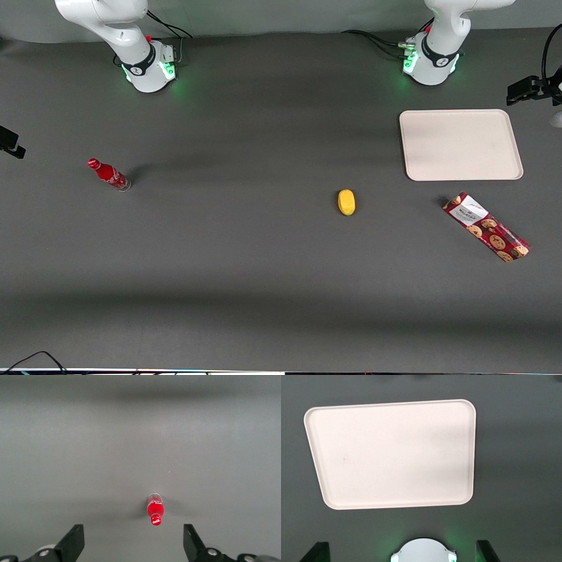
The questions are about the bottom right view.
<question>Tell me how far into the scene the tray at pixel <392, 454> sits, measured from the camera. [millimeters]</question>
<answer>577 millimeters</answer>
